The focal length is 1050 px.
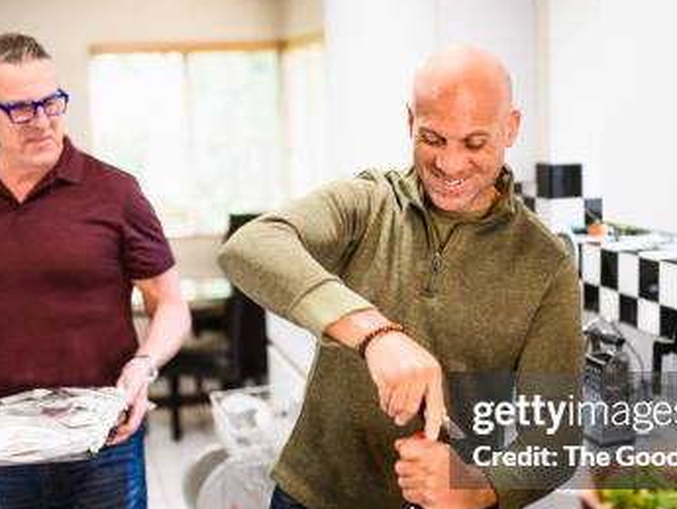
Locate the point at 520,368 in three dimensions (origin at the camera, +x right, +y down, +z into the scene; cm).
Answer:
(29, 18, 169)

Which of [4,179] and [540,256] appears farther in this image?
[4,179]

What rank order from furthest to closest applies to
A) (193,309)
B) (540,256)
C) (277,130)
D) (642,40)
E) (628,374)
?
(277,130) → (193,309) → (628,374) → (642,40) → (540,256)

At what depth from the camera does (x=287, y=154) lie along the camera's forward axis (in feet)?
23.6

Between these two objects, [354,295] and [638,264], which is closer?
[354,295]

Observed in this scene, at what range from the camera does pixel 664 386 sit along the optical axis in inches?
92.3

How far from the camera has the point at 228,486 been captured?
3380 mm

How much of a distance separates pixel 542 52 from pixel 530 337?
169cm

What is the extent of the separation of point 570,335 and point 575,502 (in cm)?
42

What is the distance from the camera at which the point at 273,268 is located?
1.53 metres

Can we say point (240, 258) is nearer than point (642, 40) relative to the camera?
Yes

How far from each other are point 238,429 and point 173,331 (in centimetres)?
125

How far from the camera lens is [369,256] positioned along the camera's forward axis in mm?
1804

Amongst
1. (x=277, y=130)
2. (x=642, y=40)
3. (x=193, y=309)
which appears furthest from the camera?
(x=277, y=130)

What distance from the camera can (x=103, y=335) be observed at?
90.4 inches

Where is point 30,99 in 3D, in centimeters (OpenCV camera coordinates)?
(-64, -32, 221)

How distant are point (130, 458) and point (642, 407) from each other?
1184 mm

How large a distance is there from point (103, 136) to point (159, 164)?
41 centimetres

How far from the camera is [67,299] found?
2.27 meters

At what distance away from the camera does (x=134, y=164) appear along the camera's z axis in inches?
277

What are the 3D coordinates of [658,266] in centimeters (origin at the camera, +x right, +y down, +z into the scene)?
(80, 3, 263)

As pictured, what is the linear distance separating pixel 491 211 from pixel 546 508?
56 cm

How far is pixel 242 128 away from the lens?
283 inches
